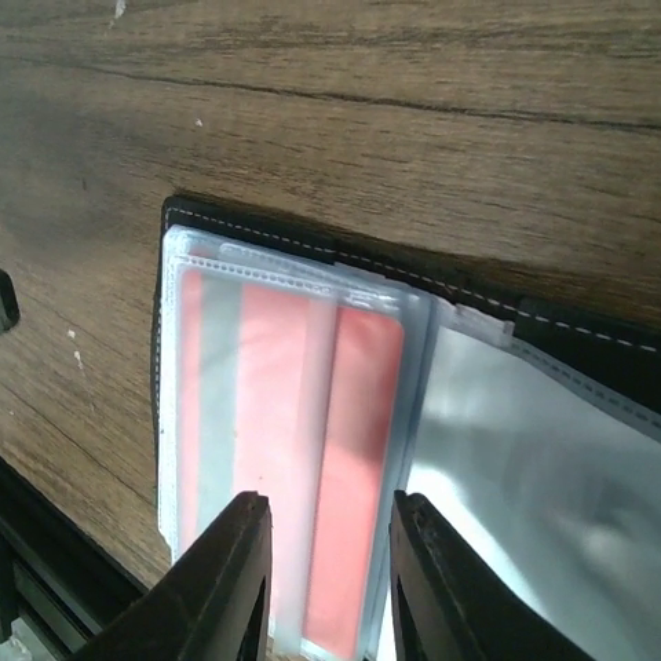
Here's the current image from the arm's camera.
Operator: Measure how far the card holder at (587, 444) is from the gripper's fingertips. Answer in cm.
Robot: approximately 4.5 centimeters
